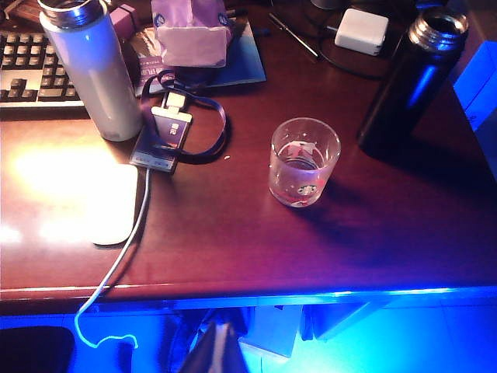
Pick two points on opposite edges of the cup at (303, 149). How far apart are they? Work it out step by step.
Real size ~ 11.2 cm
Opposite edges: (280, 201), (318, 120)
Apparent size = sqrt((318 - 280)**2 + (201 - 120)**2) = 89 px
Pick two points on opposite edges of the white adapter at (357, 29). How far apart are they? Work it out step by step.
Real size ~ 7.7 cm
Opposite edges: (340, 25), (384, 37)
Apparent size = sqrt((384 - 340)**2 + (37 - 25)**2) = 46 px
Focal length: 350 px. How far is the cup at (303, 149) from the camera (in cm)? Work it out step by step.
Distance = focal length * real size / apparent size = 350 * 11.2 / 89 = 44.0 cm
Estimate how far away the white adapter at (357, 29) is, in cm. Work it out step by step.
Distance = focal length * real size / apparent size = 350 * 7.7 / 46 = 58.6 cm
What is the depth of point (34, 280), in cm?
40.5
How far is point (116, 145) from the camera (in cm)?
50.3
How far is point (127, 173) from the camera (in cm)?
46.9
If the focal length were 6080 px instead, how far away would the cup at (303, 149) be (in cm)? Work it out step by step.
Distance = focal length * real size / apparent size = 6080 * 11.2 / 89 = 765.1 cm
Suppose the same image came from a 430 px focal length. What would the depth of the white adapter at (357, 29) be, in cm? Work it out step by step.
Distance = focal length * real size / apparent size = 430 * 7.7 / 46 = 72.0 cm
